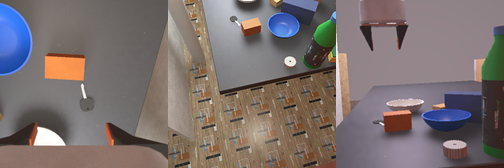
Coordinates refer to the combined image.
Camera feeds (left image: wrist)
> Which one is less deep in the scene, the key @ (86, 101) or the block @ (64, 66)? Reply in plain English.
In this photo, of the key @ (86, 101) and the block @ (64, 66), the one closer to the camera is the block.
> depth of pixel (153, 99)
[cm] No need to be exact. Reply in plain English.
The distance between the lens and pixel (153, 99) is 85 cm.
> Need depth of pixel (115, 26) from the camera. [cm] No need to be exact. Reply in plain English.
Pixel (115, 26) has a depth from the camera of 32 cm.
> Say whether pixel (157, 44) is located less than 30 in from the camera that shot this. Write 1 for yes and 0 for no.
1
